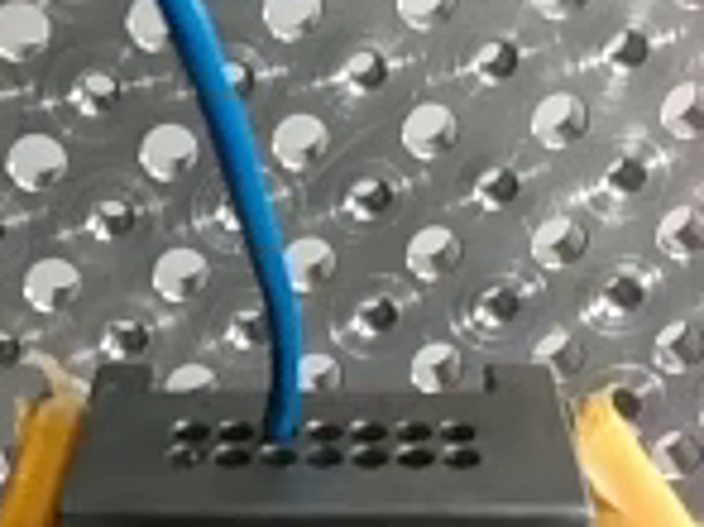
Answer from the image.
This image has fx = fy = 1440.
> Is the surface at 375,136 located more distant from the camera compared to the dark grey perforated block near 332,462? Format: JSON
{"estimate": true}
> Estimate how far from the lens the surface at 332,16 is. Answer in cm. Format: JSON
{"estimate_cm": 21.3}
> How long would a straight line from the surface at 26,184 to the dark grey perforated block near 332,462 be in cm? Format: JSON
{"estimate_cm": 11.3}
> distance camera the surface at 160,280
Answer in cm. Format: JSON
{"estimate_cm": 22.5}
